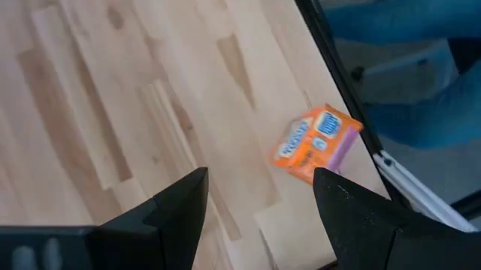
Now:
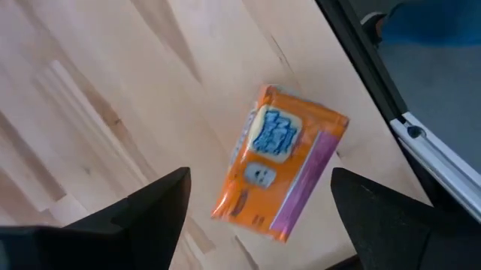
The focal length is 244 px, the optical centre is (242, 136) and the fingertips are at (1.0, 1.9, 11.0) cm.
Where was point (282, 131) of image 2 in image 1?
[333, 124]
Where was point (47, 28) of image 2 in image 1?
[160, 60]
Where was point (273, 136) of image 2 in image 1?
[328, 126]
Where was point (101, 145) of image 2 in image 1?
[172, 142]
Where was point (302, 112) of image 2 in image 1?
[342, 116]
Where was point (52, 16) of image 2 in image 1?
[165, 54]
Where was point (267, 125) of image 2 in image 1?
[325, 121]
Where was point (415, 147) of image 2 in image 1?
[389, 171]
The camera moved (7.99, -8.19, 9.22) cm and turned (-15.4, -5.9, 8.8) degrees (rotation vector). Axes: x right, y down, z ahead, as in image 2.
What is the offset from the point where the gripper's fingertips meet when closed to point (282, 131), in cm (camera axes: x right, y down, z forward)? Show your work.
Match in image 1: (333, 124)
Lens distortion: small
Without the rotation = (333, 124) rotated by (15.4, 5.9, -8.8) degrees = (361, 36)
Shift in y = 36 - 131 = -95 px
Pixels from centre = 36 - 136 = -100 px
Depth = (focal length * move down - pixels from centre * move ahead) / shift = (244 * (-8.19) - (-100) * 9.22) / (-95) = (-1998.36 - (-922)) / (-95) = -1076.36 / (-95) = 11.3 cm
Right of the camera = (x - centre x) * depth / focal length = (282 - 242) * 11.3 / 244 = 1.9 cm
Down from the camera = (y - centre y) * depth / focal length = (131 - 136) * 11.3 / 244 = -0.2 cm
From the fingertips = (right, down, depth) - fingertips = (1.9, -0.2, 11.3) - (1.0, 1.9, 11.0) = (0.9, -2.1, 0.3) cm
Would closing now pinch that exact spot? no
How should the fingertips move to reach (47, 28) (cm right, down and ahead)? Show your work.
Match in image 1: (160, 60)
Lens distortion: small
Without the rotation = (160, 60) rotated by (15.4, 5.9, -8.8) degrees = (162, -3)
Shift in x = 162 - 47 = 115 px
Pixels from centre = 162 - 242 = -80 px
Depth = (focal length * move right - pixels from centre * move ahead) / shift = (244 * 7.99 - (-80) * 9.22) / 115 = (1949.56 - (-737.6)) / 115 = 2687.16 / 115 = 23.4 cm
Right of the camera: about -18.9 cm
Down from the camera: about -10.5 cm
From the fingertips = (right, down, depth) - fingertips = (-18.9, -10.5, 23.4) - (1.0, 1.9, 11.0) = (-19.9, -12.4, 12.4) cm
Would closing now pinch that exact spot? no
